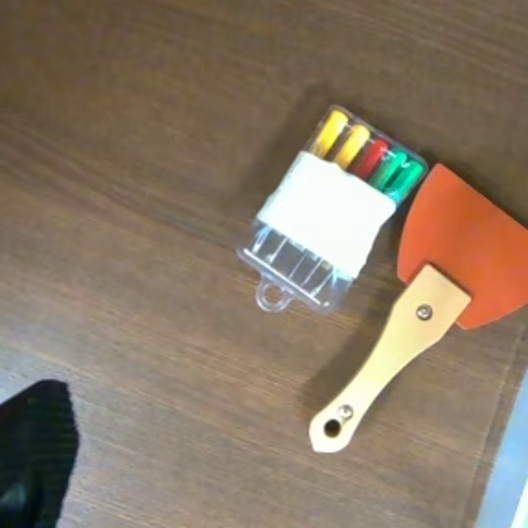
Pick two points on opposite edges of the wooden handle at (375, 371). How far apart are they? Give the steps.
Real span: about 13.0 cm
Edge pixels: (314, 449), (450, 280)
Apparent span = sqrt((450 - 314)^2 + (449 - 280)^2) = 217 px
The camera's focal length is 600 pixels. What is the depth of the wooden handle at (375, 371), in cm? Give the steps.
Distance from the camera = focal length * real span / apparent span = 600 * 13.0 / 217 = 35.9 cm
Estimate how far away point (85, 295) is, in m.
0.387
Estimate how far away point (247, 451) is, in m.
0.373
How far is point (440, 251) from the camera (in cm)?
36.3
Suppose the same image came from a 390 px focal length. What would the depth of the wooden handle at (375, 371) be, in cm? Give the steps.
Distance from the camera = focal length * real span / apparent span = 390 * 13.0 / 217 = 23.4 cm
